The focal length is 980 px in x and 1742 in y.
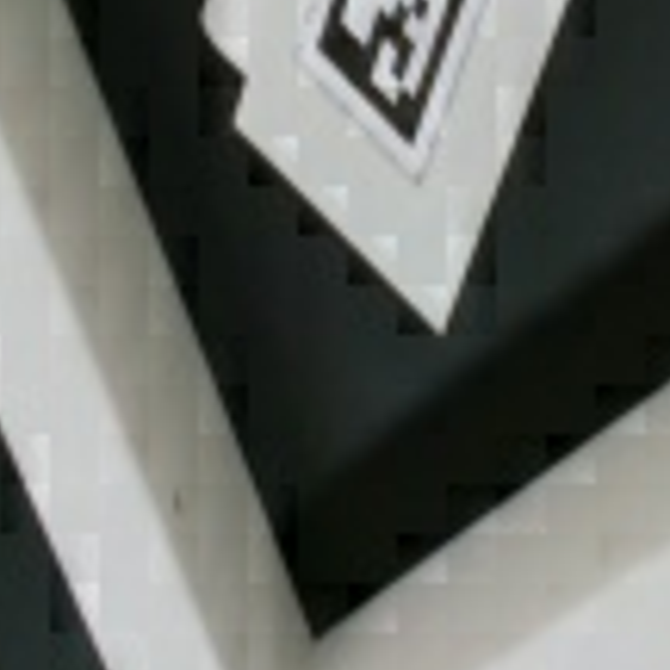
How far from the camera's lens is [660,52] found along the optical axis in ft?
0.56

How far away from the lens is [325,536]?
21.0cm

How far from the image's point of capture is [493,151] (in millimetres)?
169

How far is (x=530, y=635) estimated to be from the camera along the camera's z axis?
171mm

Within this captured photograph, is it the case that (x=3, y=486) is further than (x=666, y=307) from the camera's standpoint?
Yes

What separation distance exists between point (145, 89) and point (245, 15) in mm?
29

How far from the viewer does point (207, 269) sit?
20.0 centimetres

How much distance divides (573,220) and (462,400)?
0.102 feet

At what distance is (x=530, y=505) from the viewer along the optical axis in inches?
7.56

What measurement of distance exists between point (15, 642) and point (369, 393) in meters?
0.09

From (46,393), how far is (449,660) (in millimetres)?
76

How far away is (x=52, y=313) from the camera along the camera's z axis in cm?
17.3

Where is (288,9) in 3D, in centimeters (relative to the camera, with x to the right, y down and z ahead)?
(-0.8, -3.2, 17.1)

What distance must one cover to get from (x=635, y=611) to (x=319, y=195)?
69 millimetres

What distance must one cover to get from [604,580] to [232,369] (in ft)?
0.26

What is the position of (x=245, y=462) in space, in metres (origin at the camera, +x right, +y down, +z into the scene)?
(-0.018, 0.015, 0.209)

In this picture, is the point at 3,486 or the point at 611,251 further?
the point at 3,486

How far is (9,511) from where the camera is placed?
0.23m

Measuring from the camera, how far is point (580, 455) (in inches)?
7.48

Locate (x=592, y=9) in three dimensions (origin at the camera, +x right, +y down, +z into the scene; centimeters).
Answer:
(4.6, -3.3, 17.1)

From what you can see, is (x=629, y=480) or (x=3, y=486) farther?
(x=3, y=486)
